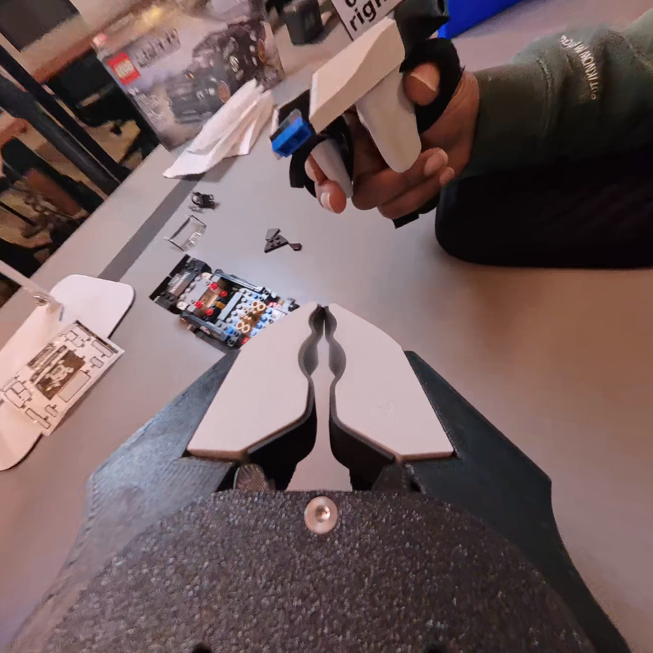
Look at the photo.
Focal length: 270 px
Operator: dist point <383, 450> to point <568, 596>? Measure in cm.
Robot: About 4cm
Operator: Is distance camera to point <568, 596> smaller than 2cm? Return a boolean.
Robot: False
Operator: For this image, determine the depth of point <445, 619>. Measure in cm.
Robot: About 4cm
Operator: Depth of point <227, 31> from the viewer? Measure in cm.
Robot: About 44cm
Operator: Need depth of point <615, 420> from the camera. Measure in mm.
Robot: About 170mm
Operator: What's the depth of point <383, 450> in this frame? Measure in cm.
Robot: About 6cm
